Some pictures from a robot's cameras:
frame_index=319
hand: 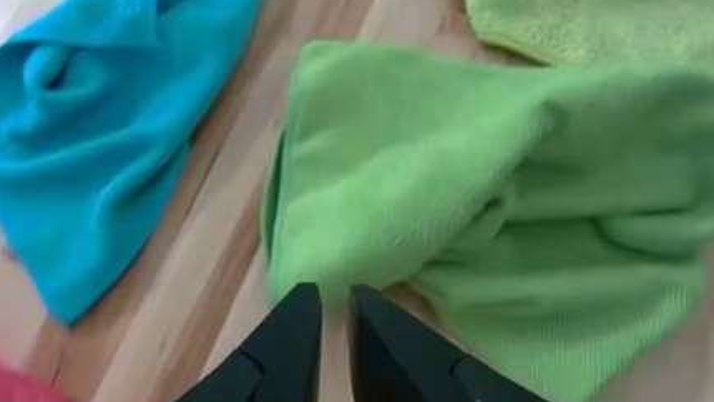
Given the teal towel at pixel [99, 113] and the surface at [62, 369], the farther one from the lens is the teal towel at pixel [99, 113].
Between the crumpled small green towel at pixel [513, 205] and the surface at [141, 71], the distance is 21 cm.
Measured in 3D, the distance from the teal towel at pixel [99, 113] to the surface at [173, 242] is 9 cm.
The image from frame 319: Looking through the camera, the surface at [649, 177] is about 27 cm away.
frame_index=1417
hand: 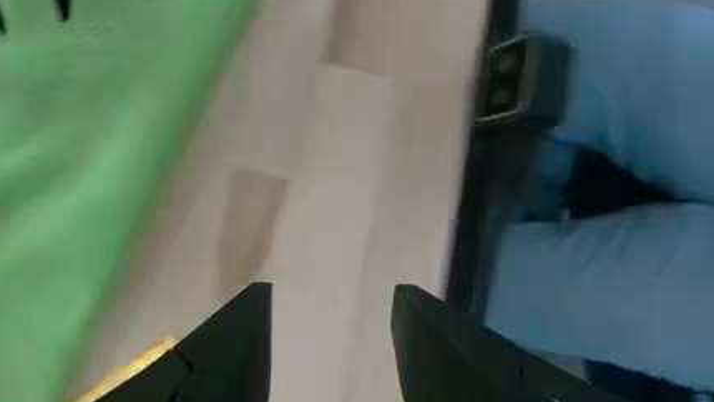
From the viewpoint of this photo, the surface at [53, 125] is 27 cm away.
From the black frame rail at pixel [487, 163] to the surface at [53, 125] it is 25 cm.
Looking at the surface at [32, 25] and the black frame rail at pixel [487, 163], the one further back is the black frame rail at pixel [487, 163].
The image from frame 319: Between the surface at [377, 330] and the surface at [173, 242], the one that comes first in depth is the surface at [377, 330].
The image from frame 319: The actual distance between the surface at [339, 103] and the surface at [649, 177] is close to 16 cm.
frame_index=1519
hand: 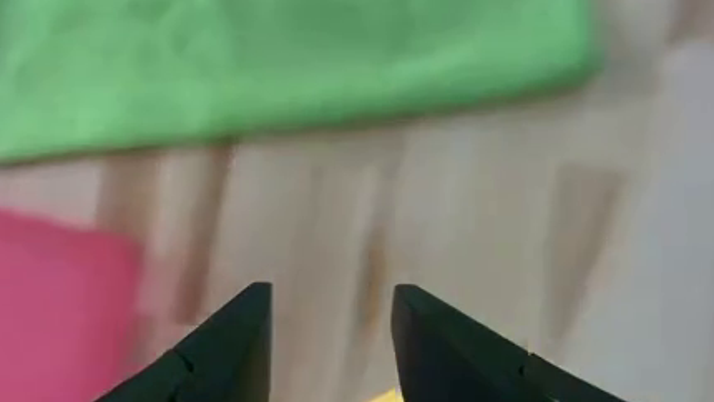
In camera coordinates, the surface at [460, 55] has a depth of 31 cm.
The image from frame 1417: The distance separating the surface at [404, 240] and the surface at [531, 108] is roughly 10 cm.
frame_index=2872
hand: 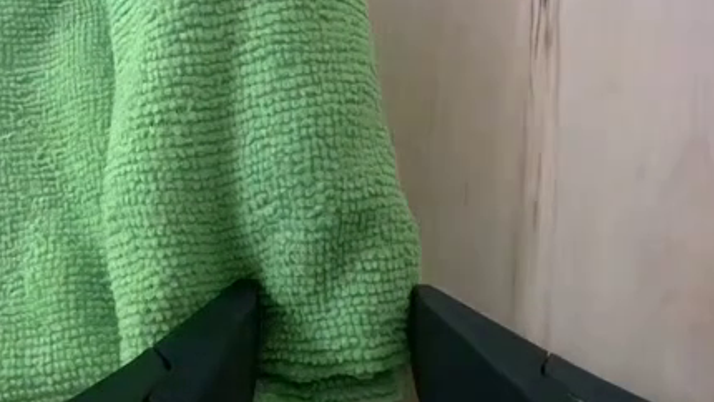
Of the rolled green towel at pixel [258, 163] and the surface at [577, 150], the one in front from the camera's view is the rolled green towel at pixel [258, 163].
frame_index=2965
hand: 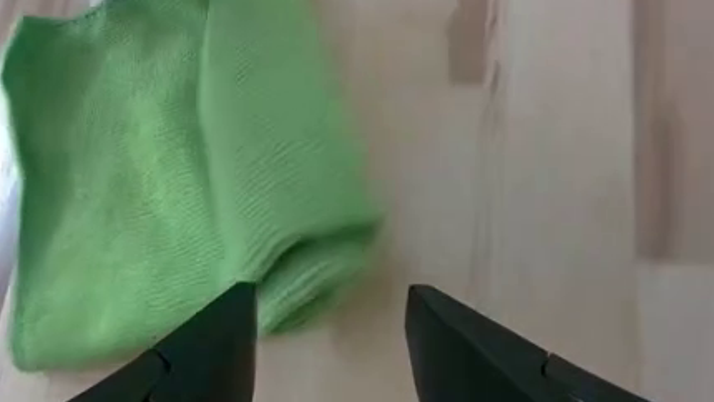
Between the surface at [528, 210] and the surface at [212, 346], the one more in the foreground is the surface at [212, 346].
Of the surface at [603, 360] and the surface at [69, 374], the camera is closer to the surface at [603, 360].
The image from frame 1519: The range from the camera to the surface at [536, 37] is 31 cm.
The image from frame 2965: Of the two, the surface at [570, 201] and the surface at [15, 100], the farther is the surface at [15, 100].
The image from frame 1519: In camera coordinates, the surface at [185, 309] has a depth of 32 cm.
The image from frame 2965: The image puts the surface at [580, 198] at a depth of 17 cm.
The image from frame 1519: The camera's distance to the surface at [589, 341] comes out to 30 cm.
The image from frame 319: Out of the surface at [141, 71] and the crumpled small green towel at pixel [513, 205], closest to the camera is the crumpled small green towel at pixel [513, 205].
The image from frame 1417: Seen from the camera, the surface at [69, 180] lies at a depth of 27 cm.
